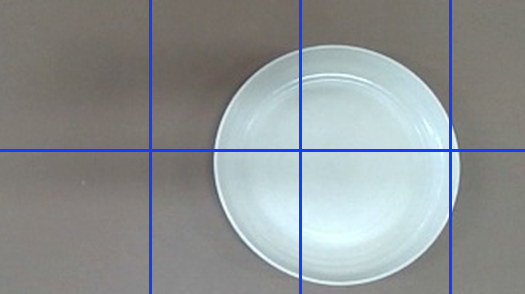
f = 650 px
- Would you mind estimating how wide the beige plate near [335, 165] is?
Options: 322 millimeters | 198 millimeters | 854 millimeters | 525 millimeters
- 198 millimeters
